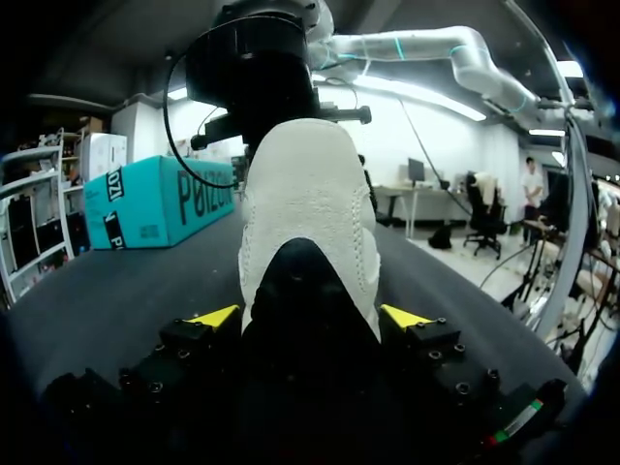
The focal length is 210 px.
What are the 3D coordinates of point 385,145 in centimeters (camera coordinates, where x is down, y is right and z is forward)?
(-154.8, 124.9, 304.0)

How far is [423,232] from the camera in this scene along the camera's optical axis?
305.2 centimetres

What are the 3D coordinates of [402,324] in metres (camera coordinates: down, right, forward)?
(0.039, 0.041, 0.079)

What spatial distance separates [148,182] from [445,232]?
9.688ft

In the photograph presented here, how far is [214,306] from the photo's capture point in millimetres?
150

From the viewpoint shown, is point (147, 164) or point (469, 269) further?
point (469, 269)

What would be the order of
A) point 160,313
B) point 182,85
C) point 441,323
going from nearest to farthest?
point 441,323 → point 160,313 → point 182,85

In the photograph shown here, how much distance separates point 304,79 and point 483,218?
3.32 metres

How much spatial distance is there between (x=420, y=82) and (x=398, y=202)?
2164 millimetres

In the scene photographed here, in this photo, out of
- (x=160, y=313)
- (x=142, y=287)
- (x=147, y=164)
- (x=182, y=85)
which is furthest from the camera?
(x=182, y=85)

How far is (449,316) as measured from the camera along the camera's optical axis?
0.413ft

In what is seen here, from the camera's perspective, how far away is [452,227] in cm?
335.6

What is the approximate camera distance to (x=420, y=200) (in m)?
3.28

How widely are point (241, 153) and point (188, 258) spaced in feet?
9.73

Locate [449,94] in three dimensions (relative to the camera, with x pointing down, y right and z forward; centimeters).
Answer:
(-251.7, 242.5, 229.6)

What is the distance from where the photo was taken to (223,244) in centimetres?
30.8

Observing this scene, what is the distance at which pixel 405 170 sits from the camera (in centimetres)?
317.0

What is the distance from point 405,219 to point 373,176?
903mm

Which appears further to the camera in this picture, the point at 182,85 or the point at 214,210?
the point at 182,85

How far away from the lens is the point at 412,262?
0.762 ft

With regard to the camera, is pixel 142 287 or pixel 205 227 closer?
pixel 142 287

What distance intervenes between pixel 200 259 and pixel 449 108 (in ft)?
15.54

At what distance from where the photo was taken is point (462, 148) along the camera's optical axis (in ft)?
10.08
